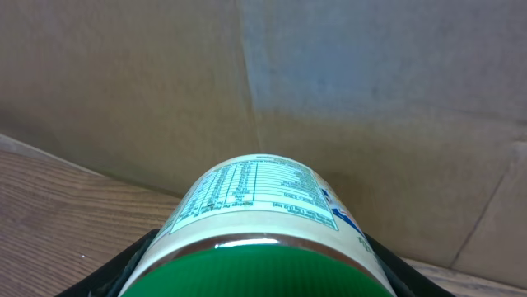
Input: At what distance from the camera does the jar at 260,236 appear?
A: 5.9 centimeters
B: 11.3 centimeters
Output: A: 5.9 centimeters
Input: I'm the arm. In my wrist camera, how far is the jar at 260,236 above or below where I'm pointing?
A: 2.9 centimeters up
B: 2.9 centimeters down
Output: A: 2.9 centimeters up
